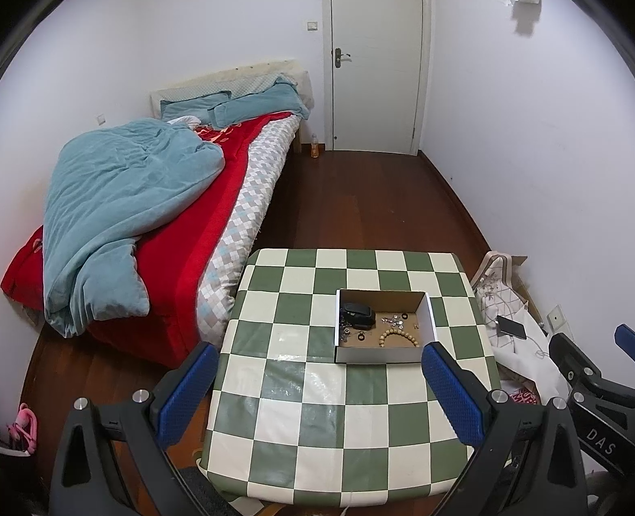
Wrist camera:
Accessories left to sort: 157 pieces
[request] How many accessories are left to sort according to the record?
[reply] There are 157 pieces left to sort.
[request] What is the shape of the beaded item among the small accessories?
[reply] A round loop
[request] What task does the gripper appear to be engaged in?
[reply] It appears to be preparing to handle small accessories kept in an open container.
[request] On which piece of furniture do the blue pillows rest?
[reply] On the bed
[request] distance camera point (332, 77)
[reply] 1.736 metres
